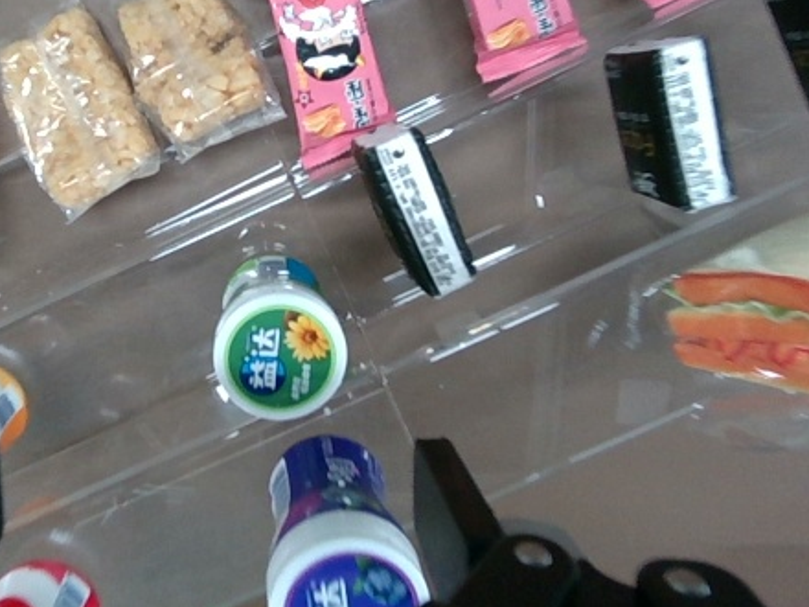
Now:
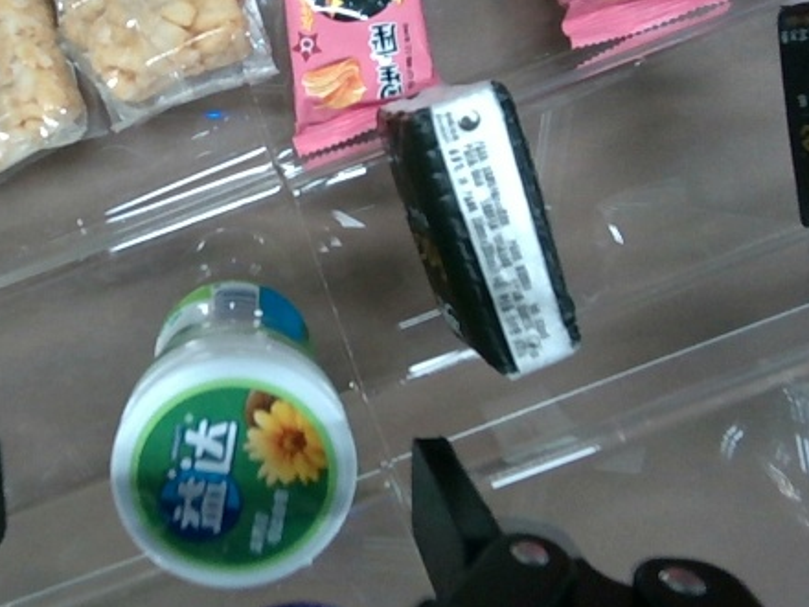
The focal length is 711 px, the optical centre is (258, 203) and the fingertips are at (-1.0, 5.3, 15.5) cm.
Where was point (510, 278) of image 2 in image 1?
[430, 240]
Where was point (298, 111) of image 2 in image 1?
[302, 140]
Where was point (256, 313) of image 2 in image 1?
[284, 272]
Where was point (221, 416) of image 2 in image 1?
[270, 326]
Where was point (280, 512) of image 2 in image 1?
[306, 376]
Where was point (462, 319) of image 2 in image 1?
[407, 266]
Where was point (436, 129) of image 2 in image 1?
[380, 158]
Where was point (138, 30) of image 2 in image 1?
[192, 97]
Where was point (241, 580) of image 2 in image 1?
[289, 415]
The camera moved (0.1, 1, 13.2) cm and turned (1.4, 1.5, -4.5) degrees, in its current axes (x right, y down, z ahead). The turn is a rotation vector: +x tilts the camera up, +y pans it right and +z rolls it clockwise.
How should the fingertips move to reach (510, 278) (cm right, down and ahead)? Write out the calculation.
Match in image 1: (430, 240)
Lens distortion: small
With the camera's turn undone = (430, 240) rotated by (-1.4, -1.5, 4.5) degrees = (407, 270)
Disparity in x = 407 - 510 = -103 px
Pixels from centre = 407 - 258 = 149 px
Depth = (focal length · move right - pixels from centre · move ahead) / disparity = (711 · 0.1 - 149 · 13.2) / (-103) = (71.1 - 1966.8) / (-103) = -1895.7 / (-103) = 18.4 cm
Right of the camera = (x - centre x) · depth / focal length = (510 - 258) · 18.4 / 711 = 6.5 cm
Down from the camera = (y - centre y) · depth / focal length = (278 - 203) · 18.4 / 711 = 1.9 cm
Offset = (right, down, depth) - fingertips = (6.5, 1.9, 18.4) - (-1.0, 5.3, 15.5) = (7.5, -3.4, 2.9) cm
Between the fingers? no
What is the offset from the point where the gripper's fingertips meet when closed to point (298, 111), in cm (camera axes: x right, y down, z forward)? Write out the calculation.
Match in image 1: (302, 140)
Lens distortion: small
With the camera's turn undone = (302, 140) rotated by (-1.4, -1.5, 4.5) degrees = (287, 160)
Disparity in y = 160 - 111 = 49 px
Pixels from centre = 160 - 203 = -43 px
Depth = (focal length · move down - pixels from centre · move ahead) / disparity = (711 · 1 - (-43) · 13.2) / 49 = (711 - (-567.6)) / 49 = 1278.6 / 49 = 26.1 cm
Right of the camera = (x - centre x) · depth / focal length = (298 - 258) · 26.1 / 711 = 1.5 cm
Down from the camera = (y - centre y) · depth / focal length = (111 - 203) · 26.1 / 711 = -3.4 cm
Offset = (right, down, depth) - fingertips = (1.5, -3.4, 26.1) - (-1.0, 5.3, 15.5) = (2.5, -8.7, 10.6) cm
Between the fingers? no
